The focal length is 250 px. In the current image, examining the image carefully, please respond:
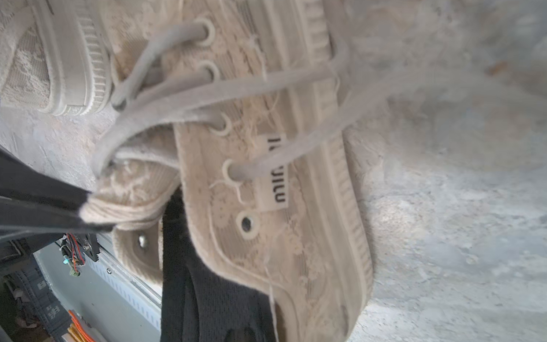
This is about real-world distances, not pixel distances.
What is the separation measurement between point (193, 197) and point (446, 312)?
0.496 ft

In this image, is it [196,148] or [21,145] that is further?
[21,145]

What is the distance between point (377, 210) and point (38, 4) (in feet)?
0.79

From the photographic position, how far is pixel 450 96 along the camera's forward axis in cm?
11.7

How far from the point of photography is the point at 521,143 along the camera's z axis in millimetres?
113

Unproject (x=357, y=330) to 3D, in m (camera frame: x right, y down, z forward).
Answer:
(0.059, 0.107, 0.176)

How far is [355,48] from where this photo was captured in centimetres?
12.6

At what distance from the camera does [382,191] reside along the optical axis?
0.460ft

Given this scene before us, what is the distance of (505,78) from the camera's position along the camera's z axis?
0.11 meters

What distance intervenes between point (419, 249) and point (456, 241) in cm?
1.6

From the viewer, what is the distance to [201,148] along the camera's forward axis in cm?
9.4

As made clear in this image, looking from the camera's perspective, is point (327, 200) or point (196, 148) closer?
point (196, 148)

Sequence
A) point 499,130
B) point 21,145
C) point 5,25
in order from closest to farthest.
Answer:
1. point 499,130
2. point 5,25
3. point 21,145

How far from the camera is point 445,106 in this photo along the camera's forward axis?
119mm

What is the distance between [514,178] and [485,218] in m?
0.02

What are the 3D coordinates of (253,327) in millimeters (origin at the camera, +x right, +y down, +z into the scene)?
(-9, 61, 97)

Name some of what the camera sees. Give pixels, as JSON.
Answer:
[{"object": "shoe", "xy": [278, 232]}]

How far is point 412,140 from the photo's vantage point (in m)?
0.13
